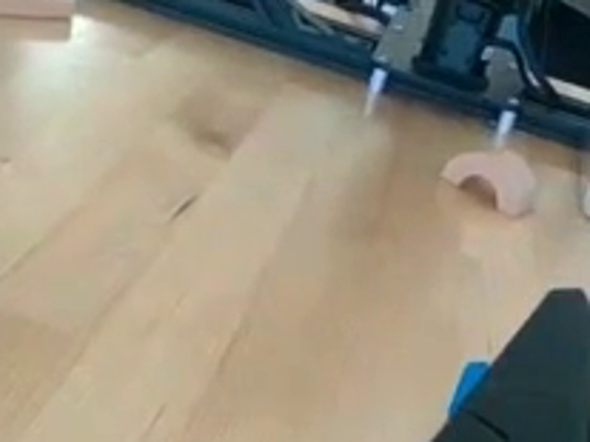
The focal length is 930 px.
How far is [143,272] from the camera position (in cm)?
43.3

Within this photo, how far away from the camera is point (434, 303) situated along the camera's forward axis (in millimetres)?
462

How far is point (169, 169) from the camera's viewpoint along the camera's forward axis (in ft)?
1.739

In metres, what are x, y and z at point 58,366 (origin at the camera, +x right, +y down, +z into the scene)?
(-0.083, 0.053, 0.363)

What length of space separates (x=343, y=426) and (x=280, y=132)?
0.291m

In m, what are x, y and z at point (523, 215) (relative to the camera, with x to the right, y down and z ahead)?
(0.151, -0.003, 0.588)

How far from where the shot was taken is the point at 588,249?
56.6 centimetres

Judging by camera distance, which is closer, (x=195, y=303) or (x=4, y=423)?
(x=4, y=423)

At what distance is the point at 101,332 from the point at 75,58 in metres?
0.310

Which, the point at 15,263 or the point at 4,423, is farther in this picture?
the point at 15,263

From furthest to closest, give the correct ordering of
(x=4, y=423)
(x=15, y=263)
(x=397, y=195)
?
1. (x=397, y=195)
2. (x=15, y=263)
3. (x=4, y=423)

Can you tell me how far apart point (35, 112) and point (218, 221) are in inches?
5.45

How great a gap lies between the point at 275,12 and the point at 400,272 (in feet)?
1.179

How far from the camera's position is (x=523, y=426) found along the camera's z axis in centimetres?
6.9

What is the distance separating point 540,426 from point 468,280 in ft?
1.409

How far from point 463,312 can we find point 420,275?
0.035 metres

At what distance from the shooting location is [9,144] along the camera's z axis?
515 mm

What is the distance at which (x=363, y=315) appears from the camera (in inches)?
17.31

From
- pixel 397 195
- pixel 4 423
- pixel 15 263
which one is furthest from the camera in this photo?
pixel 397 195

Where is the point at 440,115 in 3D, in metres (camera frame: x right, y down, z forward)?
(0.119, -0.085, 0.732)

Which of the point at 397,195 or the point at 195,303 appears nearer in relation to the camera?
the point at 195,303

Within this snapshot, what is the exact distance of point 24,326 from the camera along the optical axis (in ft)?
1.250

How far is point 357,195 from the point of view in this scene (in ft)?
1.837
